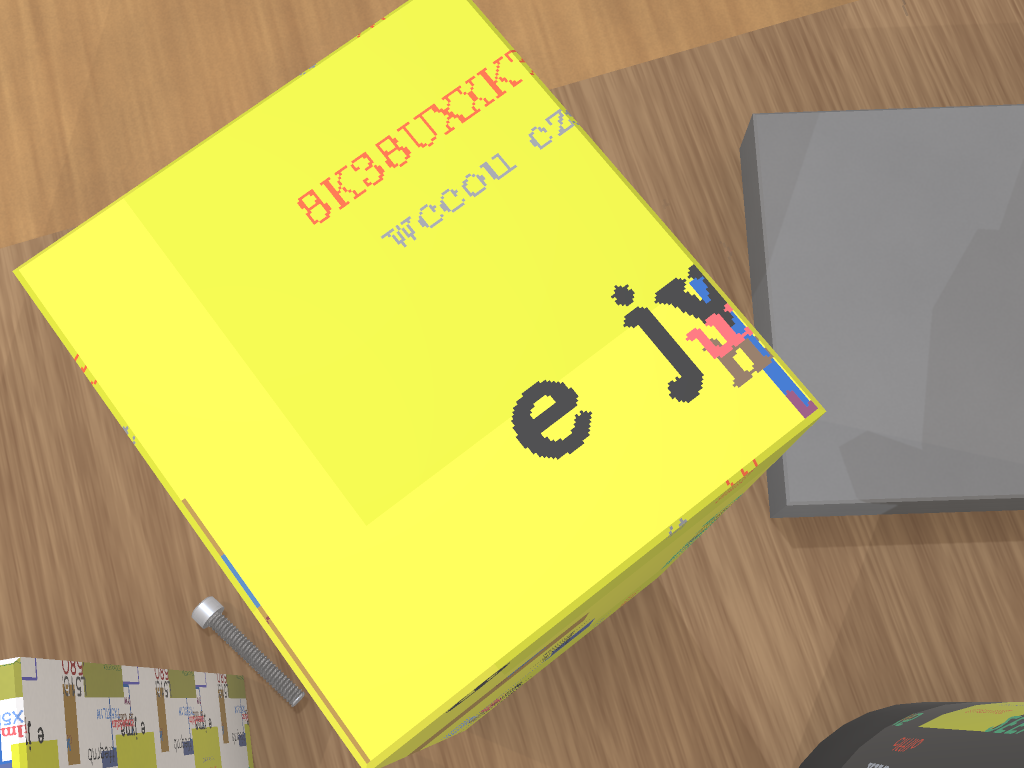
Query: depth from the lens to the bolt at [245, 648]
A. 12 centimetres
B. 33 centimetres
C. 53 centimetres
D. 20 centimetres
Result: B
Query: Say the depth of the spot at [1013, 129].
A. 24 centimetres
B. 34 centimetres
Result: B
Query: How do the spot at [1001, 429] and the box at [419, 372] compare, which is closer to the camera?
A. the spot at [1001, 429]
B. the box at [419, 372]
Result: B
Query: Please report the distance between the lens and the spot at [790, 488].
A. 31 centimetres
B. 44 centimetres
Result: A
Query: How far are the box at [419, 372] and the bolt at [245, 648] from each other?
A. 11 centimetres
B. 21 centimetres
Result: B
